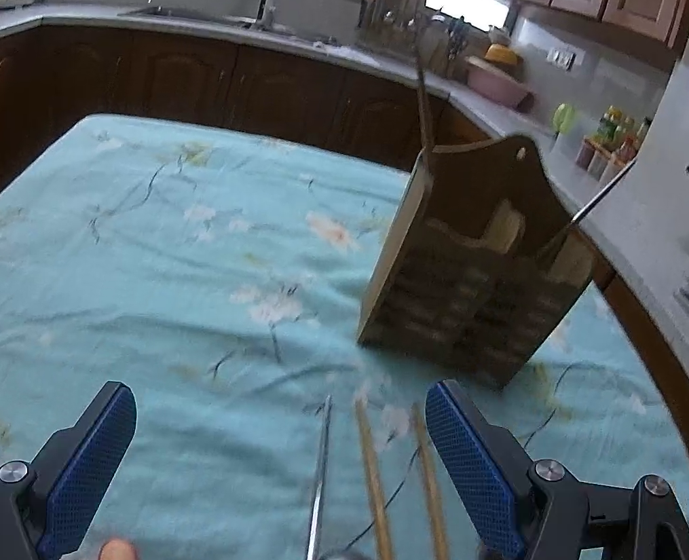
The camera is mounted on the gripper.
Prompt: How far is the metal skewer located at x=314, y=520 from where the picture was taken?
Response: Around 19.3cm.

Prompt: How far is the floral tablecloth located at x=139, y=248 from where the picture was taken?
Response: Around 32.6cm.

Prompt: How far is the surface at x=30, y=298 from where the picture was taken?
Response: Around 23.9cm.

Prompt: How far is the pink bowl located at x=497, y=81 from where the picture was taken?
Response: Around 153.4cm.

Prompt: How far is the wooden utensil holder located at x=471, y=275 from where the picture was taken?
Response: Around 27.7cm.

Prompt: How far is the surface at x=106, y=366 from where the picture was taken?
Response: Around 22.4cm.

